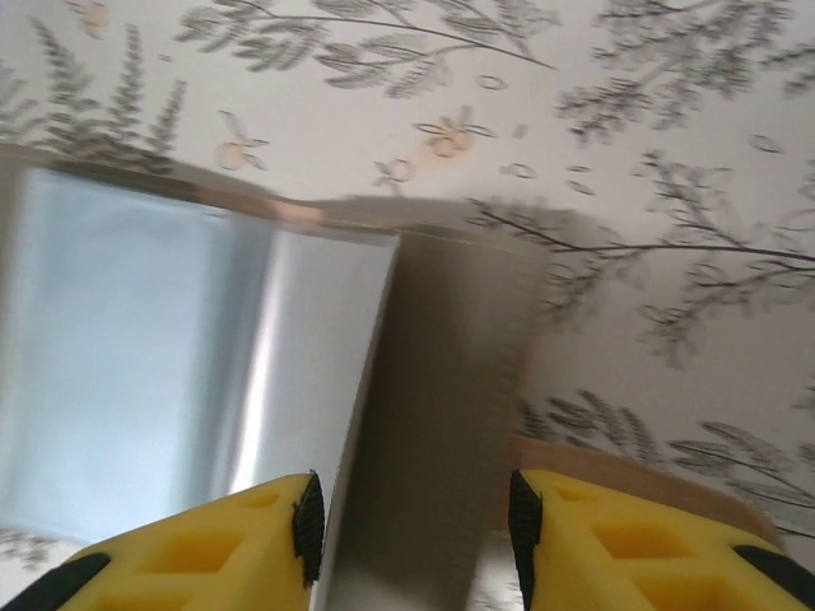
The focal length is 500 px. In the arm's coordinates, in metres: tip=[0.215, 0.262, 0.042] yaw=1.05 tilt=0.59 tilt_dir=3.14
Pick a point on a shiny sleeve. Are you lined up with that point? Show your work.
Shiny sleeve: pixel (153, 344)
Where the gripper would land: (451, 460)
Offset right in the picture: about -0.077 m
Offset up in the picture: about 0.030 m
Picture right, in the arm's axes = (cos(yaw), sin(yaw)) = (cos(1.05), sin(1.05)) = (0.498, 0.867)
Picture up, in the arm's axes = (-sin(yaw), cos(yaw)) = (-0.867, 0.498)
Move = offset right * picture right + offset up * picture up = -0.077 * (0.498, 0.867) + 0.030 * (-0.867, 0.498) = (-0.064, -0.052) m
New position = tip + move = (0.215, 0.262) + (-0.064, -0.052) = (0.151, 0.210) m
Length of the move = sqrt((-0.064)^2 + (-0.052)^2) = 0.082 m
Lined up (within 0.02 m)? 0.082 >= 0.02, so no
